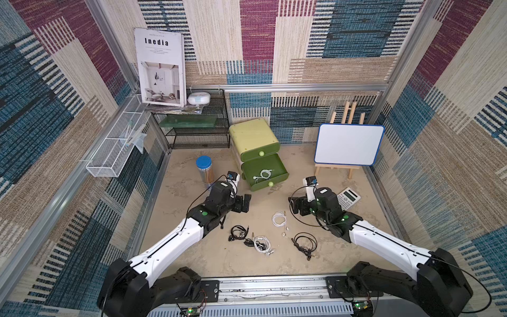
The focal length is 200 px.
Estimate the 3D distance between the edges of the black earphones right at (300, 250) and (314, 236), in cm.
9.1
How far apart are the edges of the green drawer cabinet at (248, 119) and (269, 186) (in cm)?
35.7
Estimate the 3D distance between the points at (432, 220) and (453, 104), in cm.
42.2
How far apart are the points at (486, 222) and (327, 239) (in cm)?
48.6
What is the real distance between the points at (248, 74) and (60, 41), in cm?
64.2
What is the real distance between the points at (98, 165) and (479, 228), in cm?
122.4
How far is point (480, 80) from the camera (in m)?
0.581
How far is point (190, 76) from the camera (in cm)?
92.3
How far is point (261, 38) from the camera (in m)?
0.806
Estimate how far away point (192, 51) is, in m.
0.837
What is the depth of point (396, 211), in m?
0.958
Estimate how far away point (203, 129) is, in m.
1.186
